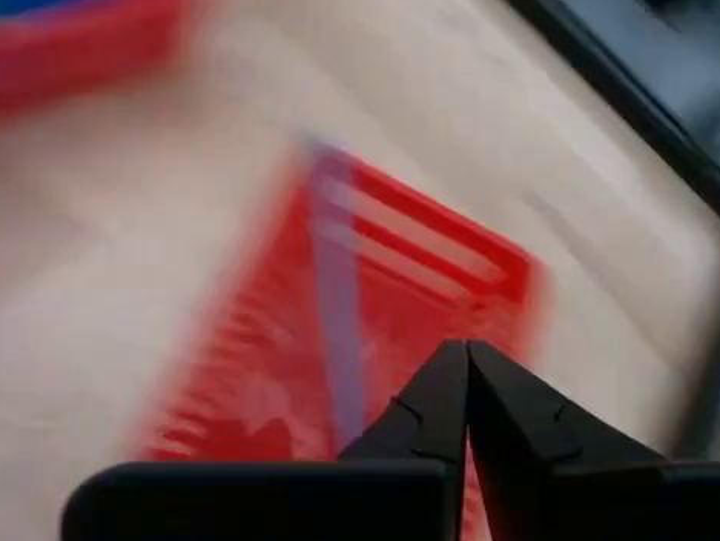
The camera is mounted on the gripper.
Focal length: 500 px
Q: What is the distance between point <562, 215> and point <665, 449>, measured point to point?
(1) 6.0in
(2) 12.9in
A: 1
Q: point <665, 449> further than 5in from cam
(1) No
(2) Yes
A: 2
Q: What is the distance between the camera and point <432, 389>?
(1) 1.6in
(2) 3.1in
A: 2
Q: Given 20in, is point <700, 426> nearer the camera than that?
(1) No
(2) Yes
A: 2
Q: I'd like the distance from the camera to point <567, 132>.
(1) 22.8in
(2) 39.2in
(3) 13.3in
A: 3
